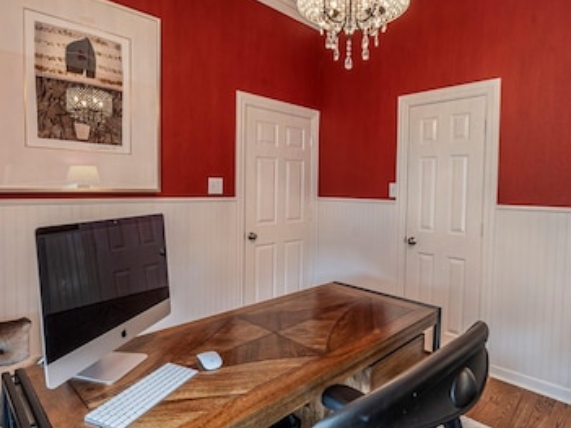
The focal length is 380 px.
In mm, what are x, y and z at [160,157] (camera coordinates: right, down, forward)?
(-843, -404, 2714)

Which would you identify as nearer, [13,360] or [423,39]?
[13,360]

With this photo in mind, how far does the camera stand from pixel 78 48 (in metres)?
2.31

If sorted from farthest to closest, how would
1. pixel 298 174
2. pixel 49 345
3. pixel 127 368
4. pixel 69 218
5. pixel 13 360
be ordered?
1. pixel 298 174
2. pixel 69 218
3. pixel 13 360
4. pixel 127 368
5. pixel 49 345

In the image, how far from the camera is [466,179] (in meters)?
2.67

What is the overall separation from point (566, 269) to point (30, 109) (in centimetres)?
326

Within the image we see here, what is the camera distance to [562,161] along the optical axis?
2.20 m

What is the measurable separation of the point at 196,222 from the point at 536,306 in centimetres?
244

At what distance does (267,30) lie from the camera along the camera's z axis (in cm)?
326

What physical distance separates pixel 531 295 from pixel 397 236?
106 centimetres

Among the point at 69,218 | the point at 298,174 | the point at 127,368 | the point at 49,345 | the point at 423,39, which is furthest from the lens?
the point at 298,174

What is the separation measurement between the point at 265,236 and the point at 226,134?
3.12ft

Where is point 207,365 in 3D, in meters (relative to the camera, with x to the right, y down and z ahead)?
(-0.22, 0.45, 1.20)

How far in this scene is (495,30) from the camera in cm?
247

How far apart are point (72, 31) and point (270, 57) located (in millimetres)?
1544

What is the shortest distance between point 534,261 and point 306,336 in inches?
71.3

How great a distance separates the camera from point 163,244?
1455 mm

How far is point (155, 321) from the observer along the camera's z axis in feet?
4.50

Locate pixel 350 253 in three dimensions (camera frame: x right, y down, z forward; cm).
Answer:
(63, 35, 349)

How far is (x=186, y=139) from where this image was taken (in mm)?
2852

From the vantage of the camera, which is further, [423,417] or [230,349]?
[230,349]

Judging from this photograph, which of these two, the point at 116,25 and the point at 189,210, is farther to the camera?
the point at 189,210

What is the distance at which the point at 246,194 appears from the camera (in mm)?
3243
